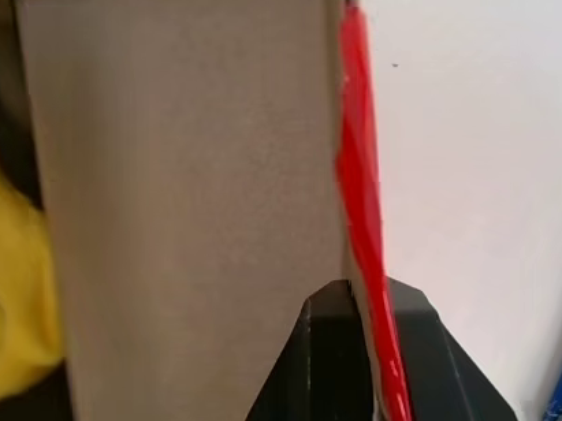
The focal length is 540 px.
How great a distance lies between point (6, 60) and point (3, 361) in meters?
0.085

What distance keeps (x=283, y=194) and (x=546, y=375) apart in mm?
138

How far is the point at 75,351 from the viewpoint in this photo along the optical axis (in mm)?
156

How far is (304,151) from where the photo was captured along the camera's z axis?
0.358ft

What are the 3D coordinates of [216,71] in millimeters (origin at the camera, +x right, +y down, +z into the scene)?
(-14, -30, 120)

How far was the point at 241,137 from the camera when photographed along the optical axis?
0.118 meters

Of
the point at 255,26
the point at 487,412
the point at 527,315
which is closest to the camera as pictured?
the point at 487,412

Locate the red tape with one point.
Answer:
(361, 207)

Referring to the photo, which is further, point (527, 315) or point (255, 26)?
point (527, 315)

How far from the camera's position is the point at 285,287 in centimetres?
11.5

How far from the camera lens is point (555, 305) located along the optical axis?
0.186m

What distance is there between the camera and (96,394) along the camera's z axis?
0.503 feet

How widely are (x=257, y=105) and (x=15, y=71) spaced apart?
0.083 metres

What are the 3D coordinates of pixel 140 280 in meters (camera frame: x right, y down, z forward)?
(-0.036, 0.018, 0.139)

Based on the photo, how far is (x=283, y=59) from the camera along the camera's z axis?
10.9cm

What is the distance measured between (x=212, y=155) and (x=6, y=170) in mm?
72

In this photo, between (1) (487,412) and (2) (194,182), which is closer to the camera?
(1) (487,412)

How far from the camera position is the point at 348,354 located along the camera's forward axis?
68 mm
